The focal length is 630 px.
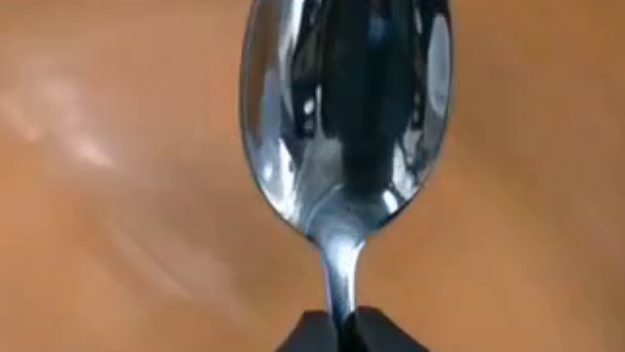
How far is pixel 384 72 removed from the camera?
99mm

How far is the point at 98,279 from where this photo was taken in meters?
0.129

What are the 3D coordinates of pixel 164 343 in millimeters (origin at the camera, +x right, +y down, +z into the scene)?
(-30, 34, 127)

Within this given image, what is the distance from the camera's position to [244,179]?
0.129m

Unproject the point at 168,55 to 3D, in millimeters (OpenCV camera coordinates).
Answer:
(-30, -25, 132)

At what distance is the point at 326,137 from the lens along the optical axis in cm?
10.0

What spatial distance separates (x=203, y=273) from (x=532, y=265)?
65 mm

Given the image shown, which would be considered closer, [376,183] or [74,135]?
[376,183]

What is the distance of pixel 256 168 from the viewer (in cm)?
10.2

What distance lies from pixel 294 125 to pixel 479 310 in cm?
5.5

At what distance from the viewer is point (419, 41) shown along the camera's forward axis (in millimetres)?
100

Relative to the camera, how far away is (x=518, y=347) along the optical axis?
0.405 feet

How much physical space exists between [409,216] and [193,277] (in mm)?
45

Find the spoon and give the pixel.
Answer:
(345, 63)

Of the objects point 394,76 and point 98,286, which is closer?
point 394,76

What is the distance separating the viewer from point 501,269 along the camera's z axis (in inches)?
4.87

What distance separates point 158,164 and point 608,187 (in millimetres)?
88
